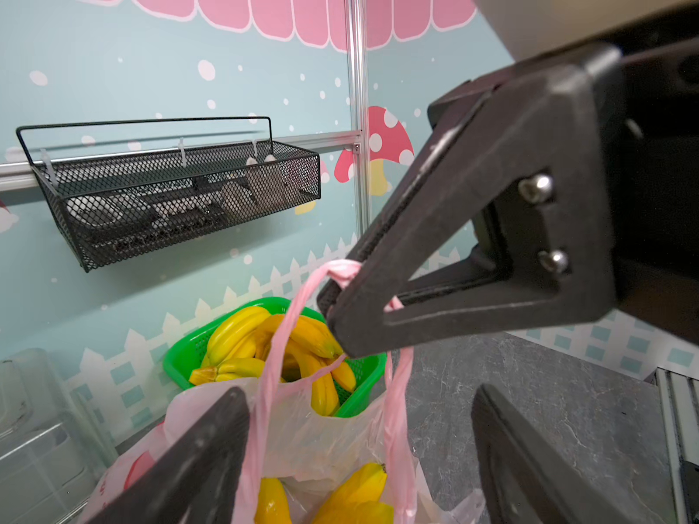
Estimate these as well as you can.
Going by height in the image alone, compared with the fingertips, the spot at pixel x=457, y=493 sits lower.
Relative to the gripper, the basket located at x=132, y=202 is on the left.
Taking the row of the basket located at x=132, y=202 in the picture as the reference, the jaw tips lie below it.
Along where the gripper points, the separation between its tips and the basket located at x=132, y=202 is 26.7 centimetres.
